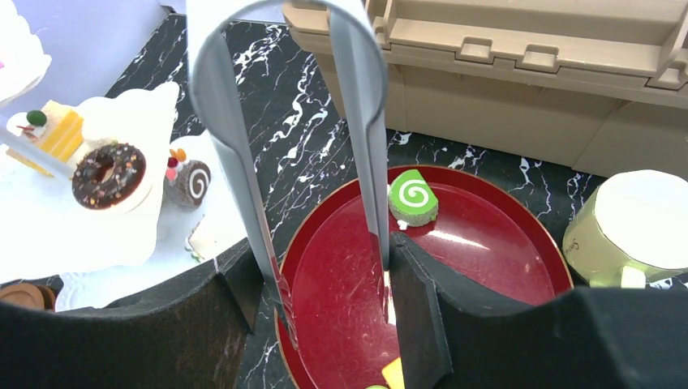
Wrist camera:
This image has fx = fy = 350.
the yellow cake at (58, 139) depth along approach from the fingertips: 17.1 centimeters
the yellow cake at (58, 139) lateral displacement from the jaws: 25.7 centimeters left
